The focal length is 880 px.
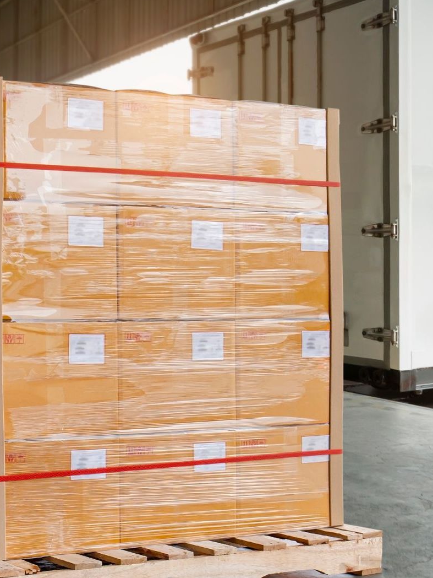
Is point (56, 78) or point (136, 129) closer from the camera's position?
point (136, 129)

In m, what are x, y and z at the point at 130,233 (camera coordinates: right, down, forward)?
(-0.32, -0.20, 3.26)

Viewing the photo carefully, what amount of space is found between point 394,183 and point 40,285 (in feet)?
10.9

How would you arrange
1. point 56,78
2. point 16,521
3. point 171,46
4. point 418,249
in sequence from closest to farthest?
point 16,521 → point 418,249 → point 171,46 → point 56,78

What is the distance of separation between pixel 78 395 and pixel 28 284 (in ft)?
1.43

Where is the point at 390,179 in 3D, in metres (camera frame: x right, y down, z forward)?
(1.17, -0.73, 5.88)

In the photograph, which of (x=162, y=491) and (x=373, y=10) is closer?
(x=162, y=491)

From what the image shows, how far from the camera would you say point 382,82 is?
5922 mm

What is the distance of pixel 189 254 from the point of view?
11.0 ft

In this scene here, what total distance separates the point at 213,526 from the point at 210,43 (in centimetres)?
526

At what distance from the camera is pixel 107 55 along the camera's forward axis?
15681 millimetres

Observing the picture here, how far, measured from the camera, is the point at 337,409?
3585 millimetres

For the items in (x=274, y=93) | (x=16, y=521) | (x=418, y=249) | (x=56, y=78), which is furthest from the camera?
(x=56, y=78)

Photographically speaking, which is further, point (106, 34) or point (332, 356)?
point (106, 34)

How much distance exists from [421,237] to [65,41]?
1297cm

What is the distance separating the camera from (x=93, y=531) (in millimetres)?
3199

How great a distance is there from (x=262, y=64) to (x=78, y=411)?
181 inches

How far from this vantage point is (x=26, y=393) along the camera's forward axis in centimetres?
311

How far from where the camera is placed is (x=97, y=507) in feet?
10.5

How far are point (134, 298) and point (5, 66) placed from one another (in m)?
18.1

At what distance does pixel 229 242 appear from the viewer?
342cm

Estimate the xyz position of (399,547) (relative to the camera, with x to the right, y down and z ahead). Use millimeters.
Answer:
(792, 1118, 3781)

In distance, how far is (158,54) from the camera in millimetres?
14398
